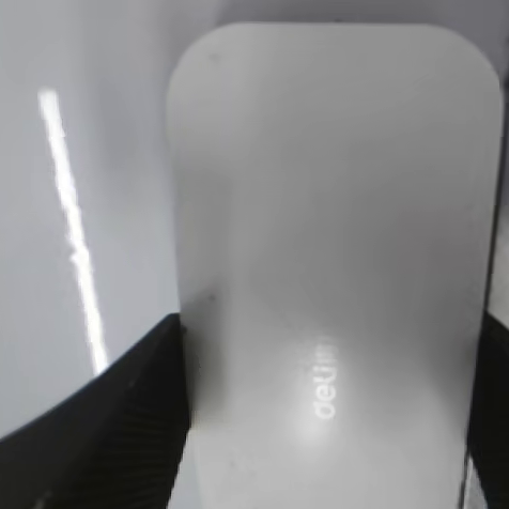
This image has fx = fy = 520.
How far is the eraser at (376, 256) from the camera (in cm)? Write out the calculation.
Real size: about 6.3 cm
Edge pixels: (178, 256), (488, 256)
Size in the image = 488 - 178 = 310 px
Distance from the camera = focal length * real size / size in the image = 520 * 6.3 / 310 = 10.6 cm
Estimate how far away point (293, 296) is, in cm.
10.8
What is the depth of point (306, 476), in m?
0.120
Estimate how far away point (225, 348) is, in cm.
11.2
